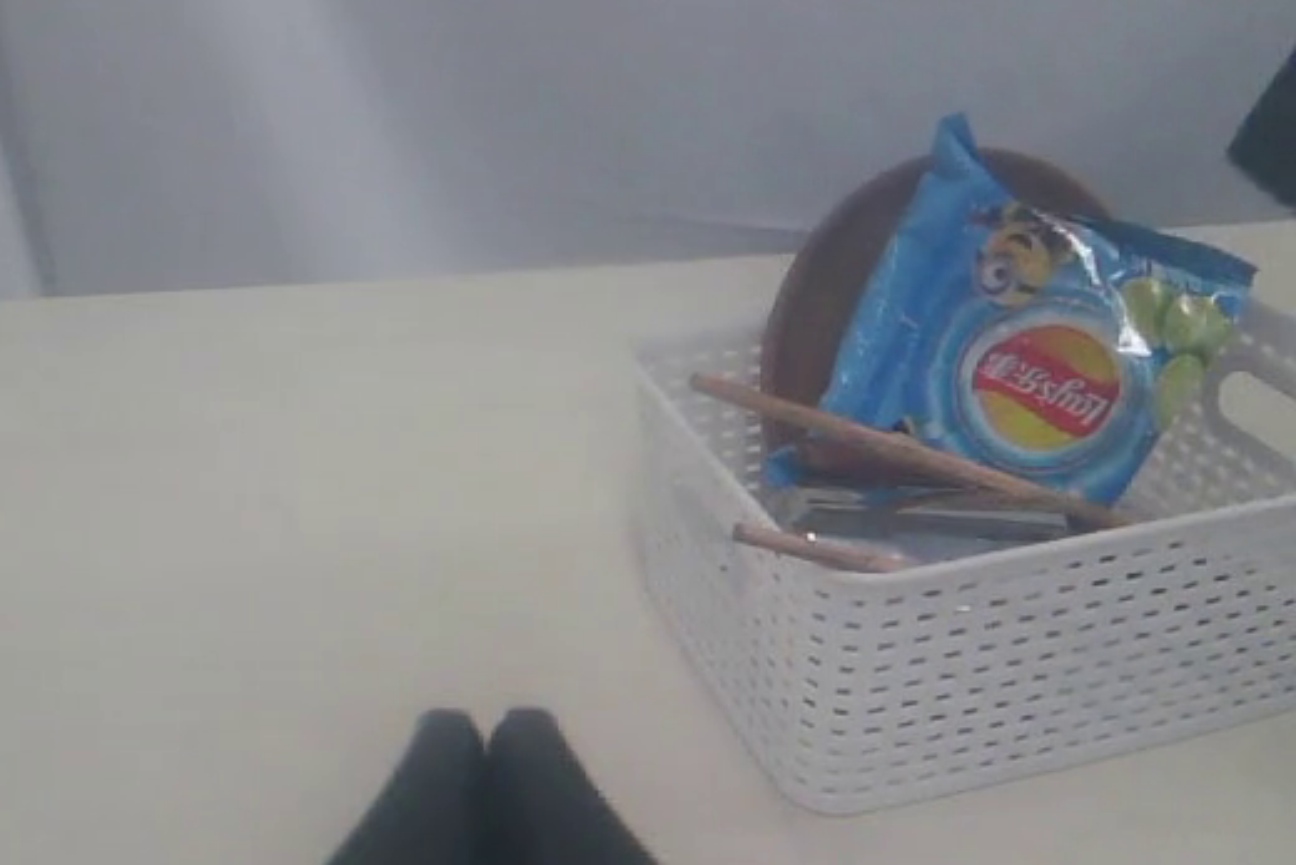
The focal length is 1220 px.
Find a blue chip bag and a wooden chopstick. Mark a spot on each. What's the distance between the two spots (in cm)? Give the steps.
Blue chip bag: at (1033, 340), depth ≈ 39.7 cm
Wooden chopstick: at (883, 444), depth ≈ 39.5 cm
Offset in the image plane ≈ 5.9 cm
Depth offset = 39.7 - 39.5 = 0.2 cm
Straight-line distance = √(offset in the image plane² + depth offset²) = √(5.9² + 0.2²) = 5.9 cm
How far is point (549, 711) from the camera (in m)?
0.39
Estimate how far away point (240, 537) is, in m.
0.48
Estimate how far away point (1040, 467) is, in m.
0.40
